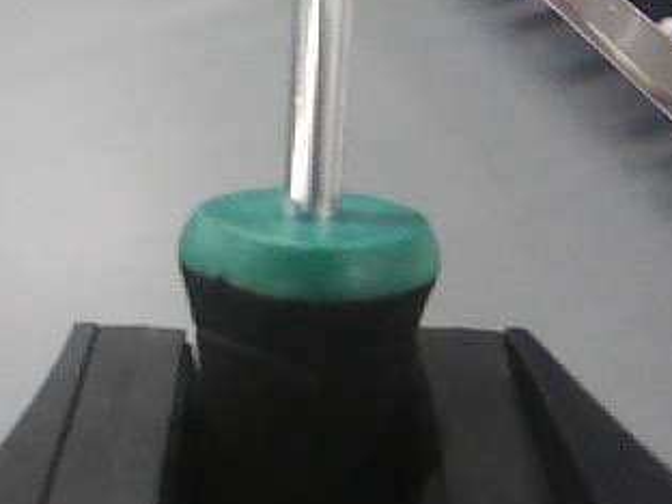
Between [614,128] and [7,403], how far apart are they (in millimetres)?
1050

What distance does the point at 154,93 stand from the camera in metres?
1.917

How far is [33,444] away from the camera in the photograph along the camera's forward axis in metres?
0.099

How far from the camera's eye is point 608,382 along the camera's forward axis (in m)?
1.458

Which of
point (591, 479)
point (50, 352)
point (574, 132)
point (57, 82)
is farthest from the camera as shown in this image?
point (57, 82)

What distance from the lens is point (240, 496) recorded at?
0.109 metres

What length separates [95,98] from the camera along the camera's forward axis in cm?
191.7

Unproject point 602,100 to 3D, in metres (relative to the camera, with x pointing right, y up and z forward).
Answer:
(0.458, 0.262, 1.838)

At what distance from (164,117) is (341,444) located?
5.929ft

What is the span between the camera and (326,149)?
10.9cm

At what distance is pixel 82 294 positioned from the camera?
161.0cm

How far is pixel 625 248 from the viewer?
1.617m

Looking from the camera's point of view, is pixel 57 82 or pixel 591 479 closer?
pixel 591 479

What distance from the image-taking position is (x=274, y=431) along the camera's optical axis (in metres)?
0.106

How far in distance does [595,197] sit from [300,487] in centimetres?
163.8

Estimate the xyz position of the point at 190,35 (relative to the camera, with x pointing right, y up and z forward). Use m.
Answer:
(-0.283, 0.419, 2.032)

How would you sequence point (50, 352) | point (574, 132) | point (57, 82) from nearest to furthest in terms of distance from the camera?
1. point (50, 352)
2. point (574, 132)
3. point (57, 82)

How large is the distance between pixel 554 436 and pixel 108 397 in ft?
0.138

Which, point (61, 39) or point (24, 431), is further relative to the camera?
point (61, 39)

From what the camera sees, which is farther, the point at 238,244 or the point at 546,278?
the point at 546,278

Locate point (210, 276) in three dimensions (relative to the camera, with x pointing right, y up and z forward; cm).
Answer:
(-1.2, -0.2, 10.1)

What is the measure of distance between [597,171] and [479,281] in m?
0.304

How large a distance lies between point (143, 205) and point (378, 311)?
1.659 metres
